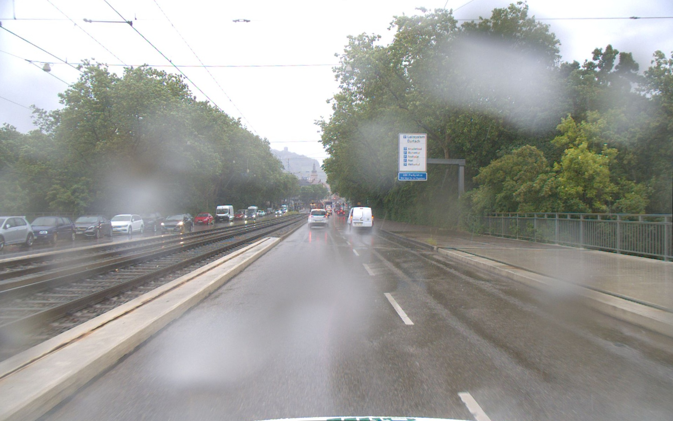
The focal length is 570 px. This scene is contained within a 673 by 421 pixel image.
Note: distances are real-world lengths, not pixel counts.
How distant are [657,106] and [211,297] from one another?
2397 cm

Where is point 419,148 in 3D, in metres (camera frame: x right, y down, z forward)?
(5.26, -3.79, 38.59)

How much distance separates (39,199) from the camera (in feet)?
170

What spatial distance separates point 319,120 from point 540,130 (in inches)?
1516

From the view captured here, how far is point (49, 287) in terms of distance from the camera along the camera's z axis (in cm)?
1020

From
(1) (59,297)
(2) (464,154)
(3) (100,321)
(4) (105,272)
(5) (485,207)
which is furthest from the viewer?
(2) (464,154)

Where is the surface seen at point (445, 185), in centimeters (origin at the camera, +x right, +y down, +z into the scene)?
(756, -151, 4136)

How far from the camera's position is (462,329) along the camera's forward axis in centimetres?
739

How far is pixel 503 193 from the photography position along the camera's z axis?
28.2m

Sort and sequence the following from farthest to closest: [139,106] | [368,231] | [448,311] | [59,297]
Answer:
[139,106] > [368,231] > [59,297] > [448,311]

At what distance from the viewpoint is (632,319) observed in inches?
323

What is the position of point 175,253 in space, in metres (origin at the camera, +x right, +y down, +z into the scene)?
(-5.53, 1.47, 18.85)

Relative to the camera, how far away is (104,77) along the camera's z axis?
56872 millimetres

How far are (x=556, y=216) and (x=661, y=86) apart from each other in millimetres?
12102

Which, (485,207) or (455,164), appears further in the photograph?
(455,164)

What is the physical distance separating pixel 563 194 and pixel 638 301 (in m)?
16.8

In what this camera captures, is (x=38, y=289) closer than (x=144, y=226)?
Yes

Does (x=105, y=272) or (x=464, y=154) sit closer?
(x=105, y=272)

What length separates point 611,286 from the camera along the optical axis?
33.6 ft

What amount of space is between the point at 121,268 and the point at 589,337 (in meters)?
10.7

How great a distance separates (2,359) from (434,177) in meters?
37.4

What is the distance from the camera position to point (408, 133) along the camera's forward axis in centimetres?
3859

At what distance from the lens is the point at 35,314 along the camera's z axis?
26.4ft
